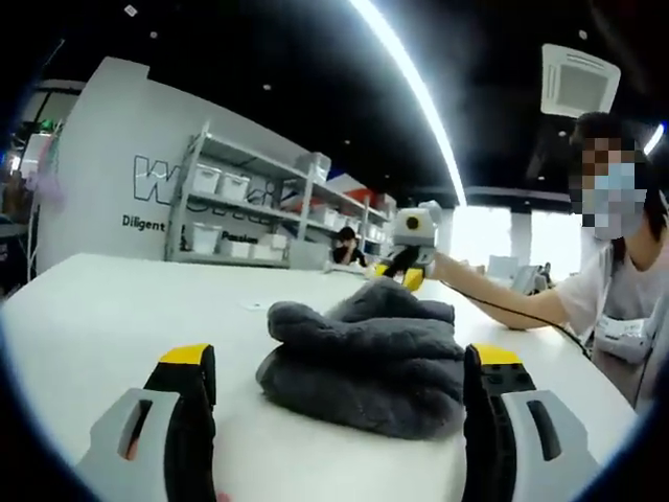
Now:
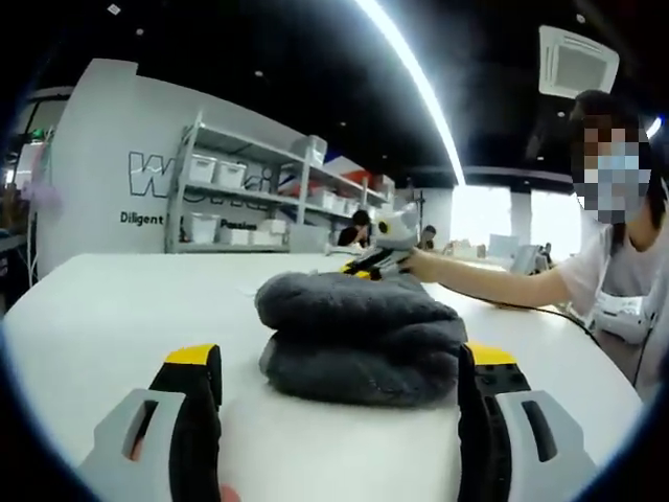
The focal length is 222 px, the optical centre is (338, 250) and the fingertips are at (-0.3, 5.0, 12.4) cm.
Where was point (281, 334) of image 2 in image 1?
[285, 347]
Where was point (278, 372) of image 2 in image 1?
[273, 384]
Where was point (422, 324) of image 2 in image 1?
[425, 360]
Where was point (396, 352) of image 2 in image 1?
[396, 382]
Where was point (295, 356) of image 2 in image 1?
[295, 370]
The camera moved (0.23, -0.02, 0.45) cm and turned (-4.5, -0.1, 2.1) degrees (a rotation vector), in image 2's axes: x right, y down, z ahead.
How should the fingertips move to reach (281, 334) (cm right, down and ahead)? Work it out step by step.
In image 1: (285, 347)
Lens distortion: small
Without the rotation = (285, 347) rotated by (4.5, 0.1, -2.1) degrees = (290, 329)
Disparity in x = 290 - 281 = 9 px, too small to triangulate
Depth by eye ~ 15.6 cm
Right of the camera ~ -4.3 cm
Down from the camera ~ 6.3 cm
Offset = (right, down, depth) - fingertips = (-4.3, 6.3, 15.6) - (-0.3, 5.0, 12.4) = (-4.0, 1.3, 3.2) cm
Would closing now pinch that exact spot? no
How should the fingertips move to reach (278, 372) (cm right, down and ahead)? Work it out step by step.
In image 1: (273, 384)
Lens distortion: too large to triangulate
Depth by eye ~ 13.1 cm
Right of the camera ~ -4.1 cm
Down from the camera ~ 8.3 cm
Offset = (right, down, depth) - fingertips = (-4.1, 8.3, 13.1) - (-0.3, 5.0, 12.4) = (-3.8, 3.3, 0.7) cm
Would closing now pinch that exact spot? no
